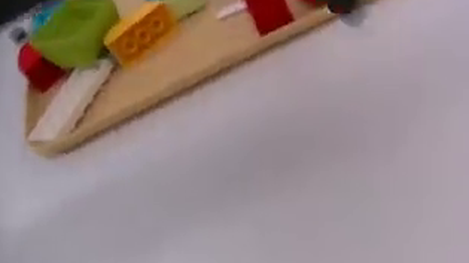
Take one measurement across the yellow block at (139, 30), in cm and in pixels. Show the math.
Actual span ~ 6.4 cm
Endpoints: (113, 52), (168, 9)
Span in the image = sqrt((168 - 113)**2 + (52 - 9)**2) = 70 px
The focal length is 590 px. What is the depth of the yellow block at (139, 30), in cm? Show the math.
Depth = focal length * actual span / span in the image = 590 * 6.4 / 70 = 53.9 cm
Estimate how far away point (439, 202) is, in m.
0.341
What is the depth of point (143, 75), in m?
0.518
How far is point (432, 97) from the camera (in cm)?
39.1
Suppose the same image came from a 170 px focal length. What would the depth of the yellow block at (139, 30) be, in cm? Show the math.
Depth = focal length * actual span / span in the image = 170 * 6.4 / 70 = 15.5 cm
